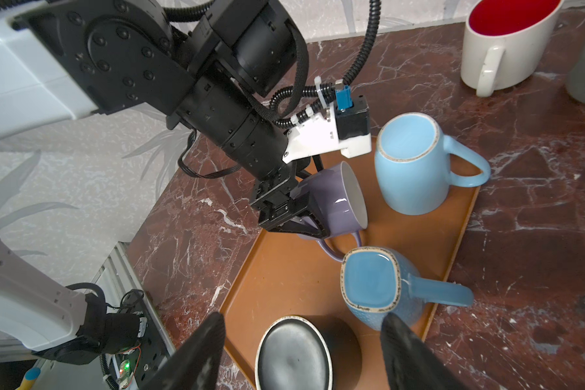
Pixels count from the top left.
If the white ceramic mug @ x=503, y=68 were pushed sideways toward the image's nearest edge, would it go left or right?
right
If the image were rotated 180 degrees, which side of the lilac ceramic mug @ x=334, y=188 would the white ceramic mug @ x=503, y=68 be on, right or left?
left
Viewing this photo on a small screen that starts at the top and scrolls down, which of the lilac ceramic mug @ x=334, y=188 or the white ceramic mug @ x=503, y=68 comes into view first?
the white ceramic mug
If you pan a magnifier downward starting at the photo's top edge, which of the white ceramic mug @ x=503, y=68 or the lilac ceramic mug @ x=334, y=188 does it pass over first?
the white ceramic mug
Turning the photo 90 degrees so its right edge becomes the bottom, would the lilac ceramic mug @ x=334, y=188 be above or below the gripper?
below
